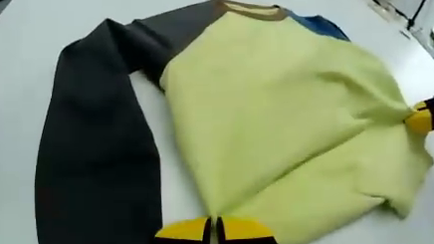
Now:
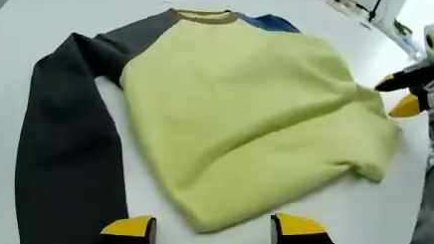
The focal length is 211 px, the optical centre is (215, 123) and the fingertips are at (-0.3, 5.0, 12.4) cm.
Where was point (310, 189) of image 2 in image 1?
[344, 221]
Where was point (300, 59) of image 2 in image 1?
[351, 71]
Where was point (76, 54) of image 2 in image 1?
[109, 43]
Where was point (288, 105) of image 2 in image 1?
[335, 121]
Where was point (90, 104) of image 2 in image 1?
[123, 104]
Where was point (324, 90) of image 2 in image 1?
[371, 108]
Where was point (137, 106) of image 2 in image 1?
[181, 110]
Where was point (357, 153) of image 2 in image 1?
[392, 185]
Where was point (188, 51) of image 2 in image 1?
[236, 49]
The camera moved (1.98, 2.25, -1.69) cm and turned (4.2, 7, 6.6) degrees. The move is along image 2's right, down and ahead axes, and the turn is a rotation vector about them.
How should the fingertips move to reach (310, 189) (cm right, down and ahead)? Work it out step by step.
Same point in image 1: (344, 221)
Lens distortion: too large to triangulate
Depth by eye: about 16.1 cm
Right of the camera: about 8.1 cm
Down from the camera: about 5.7 cm
From the fingertips = (right, down, depth) - fingertips = (8.1, 5.7, 16.1) - (-0.3, 5.0, 12.4) = (8.4, 0.7, 3.7) cm
Between the fingers? no
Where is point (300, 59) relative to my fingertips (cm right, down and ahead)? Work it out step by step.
Same point in image 1: (351, 71)
Lens distortion: too large to triangulate
Depth by eye: about 27.4 cm
Right of the camera: about 12.0 cm
Down from the camera: about -9.1 cm
From the fingertips = (right, down, depth) - fingertips = (12.0, -9.1, 27.4) - (-0.3, 5.0, 12.4) = (12.3, -14.1, 15.0) cm
Between the fingers? no
